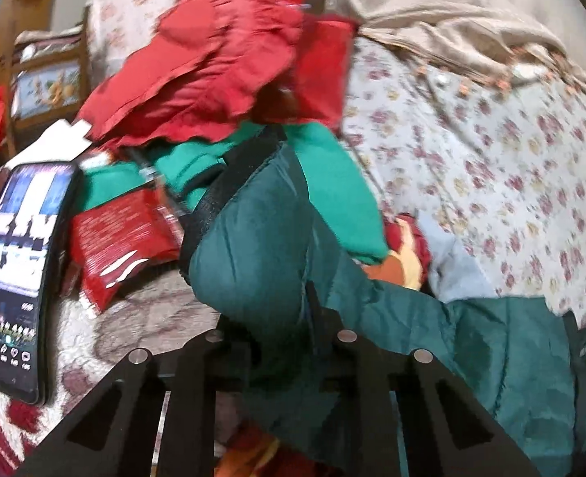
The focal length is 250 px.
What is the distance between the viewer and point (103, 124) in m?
0.174

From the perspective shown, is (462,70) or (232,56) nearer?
(232,56)

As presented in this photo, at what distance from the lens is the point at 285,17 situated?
0.176 m

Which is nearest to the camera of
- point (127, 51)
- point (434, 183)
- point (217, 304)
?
point (217, 304)

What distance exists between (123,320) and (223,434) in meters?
0.090

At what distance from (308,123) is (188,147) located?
0.680 feet

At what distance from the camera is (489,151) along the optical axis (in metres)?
0.333

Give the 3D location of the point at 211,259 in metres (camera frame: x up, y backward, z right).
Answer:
(-0.007, -0.074, -0.025)

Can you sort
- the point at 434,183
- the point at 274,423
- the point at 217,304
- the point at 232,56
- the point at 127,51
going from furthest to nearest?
the point at 127,51 → the point at 434,183 → the point at 232,56 → the point at 274,423 → the point at 217,304

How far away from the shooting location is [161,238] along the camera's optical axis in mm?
135

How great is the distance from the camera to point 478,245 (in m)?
0.322

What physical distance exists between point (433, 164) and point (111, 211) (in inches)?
17.05

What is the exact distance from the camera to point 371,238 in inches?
10.07

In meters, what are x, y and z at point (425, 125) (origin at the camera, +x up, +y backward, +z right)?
(0.198, -0.374, 0.240)

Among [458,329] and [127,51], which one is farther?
[127,51]

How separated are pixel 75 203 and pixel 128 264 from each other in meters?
0.062

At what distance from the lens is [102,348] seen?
9.8 cm

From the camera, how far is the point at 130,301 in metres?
0.121

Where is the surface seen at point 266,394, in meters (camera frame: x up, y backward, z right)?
(-0.072, -0.100, -0.011)

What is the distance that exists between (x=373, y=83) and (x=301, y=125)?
0.220m

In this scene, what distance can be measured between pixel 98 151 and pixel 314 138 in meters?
0.256

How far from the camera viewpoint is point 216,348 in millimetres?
73

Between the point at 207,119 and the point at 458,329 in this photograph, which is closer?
the point at 458,329
